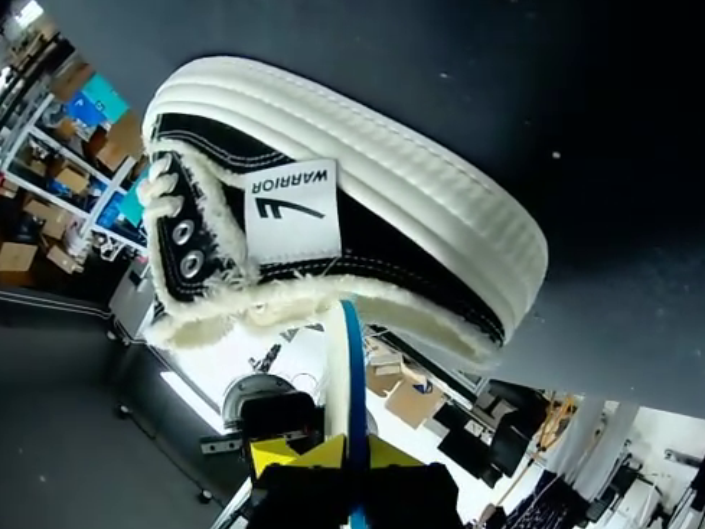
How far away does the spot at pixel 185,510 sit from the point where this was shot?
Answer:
188.9 cm
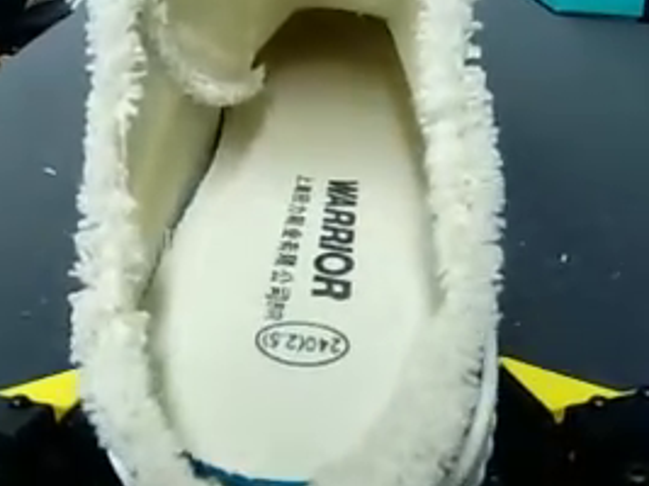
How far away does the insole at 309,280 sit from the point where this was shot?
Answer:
9.6 cm
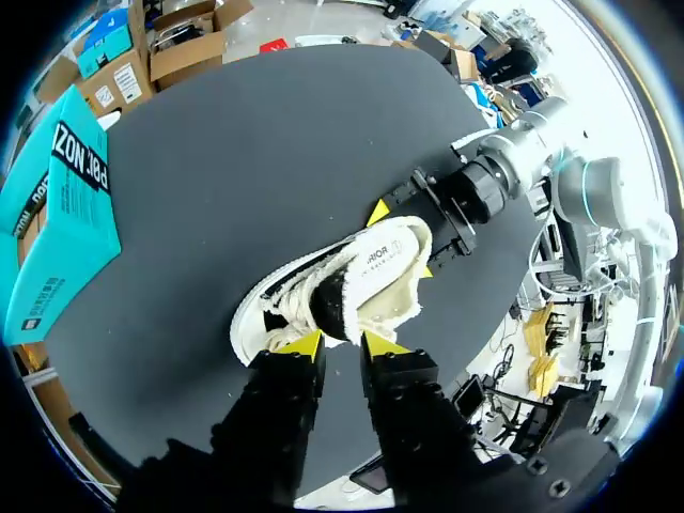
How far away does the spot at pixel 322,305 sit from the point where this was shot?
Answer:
17.1 cm
